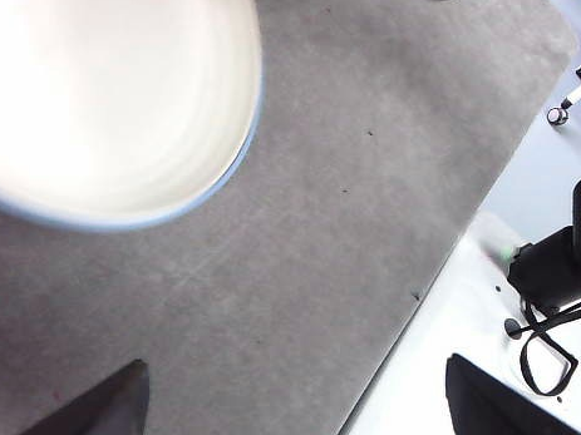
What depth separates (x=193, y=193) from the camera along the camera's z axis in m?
0.278

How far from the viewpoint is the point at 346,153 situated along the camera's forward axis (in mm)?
500

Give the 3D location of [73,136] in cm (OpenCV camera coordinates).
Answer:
(-10.0, -3.7, 26.6)

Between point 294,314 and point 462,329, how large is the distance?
15.7 centimetres

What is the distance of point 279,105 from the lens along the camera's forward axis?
0.488 meters

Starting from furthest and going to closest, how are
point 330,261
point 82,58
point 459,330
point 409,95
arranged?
point 409,95 > point 459,330 > point 330,261 > point 82,58

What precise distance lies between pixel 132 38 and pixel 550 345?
433 millimetres

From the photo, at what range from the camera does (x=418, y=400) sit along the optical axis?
0.414 m

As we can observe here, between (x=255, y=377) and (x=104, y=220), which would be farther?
(x=255, y=377)

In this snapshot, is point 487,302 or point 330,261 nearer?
point 330,261

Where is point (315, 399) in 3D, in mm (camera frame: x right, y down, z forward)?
(17, 122, 377)

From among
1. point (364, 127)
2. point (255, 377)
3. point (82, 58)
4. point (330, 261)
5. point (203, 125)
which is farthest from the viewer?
point (364, 127)

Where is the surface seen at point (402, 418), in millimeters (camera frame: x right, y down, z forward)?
(79, 143, 401)

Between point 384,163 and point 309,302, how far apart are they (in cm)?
17.1

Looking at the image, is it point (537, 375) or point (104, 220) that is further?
point (537, 375)

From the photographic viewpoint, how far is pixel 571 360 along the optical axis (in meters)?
0.509

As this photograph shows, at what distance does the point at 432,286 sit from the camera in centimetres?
47.5

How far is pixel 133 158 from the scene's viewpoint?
0.283 m

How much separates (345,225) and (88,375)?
22.8 cm

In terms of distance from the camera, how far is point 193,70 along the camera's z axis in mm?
312

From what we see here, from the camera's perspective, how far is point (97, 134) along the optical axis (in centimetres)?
27.4

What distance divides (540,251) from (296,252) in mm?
223

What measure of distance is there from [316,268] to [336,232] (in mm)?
41
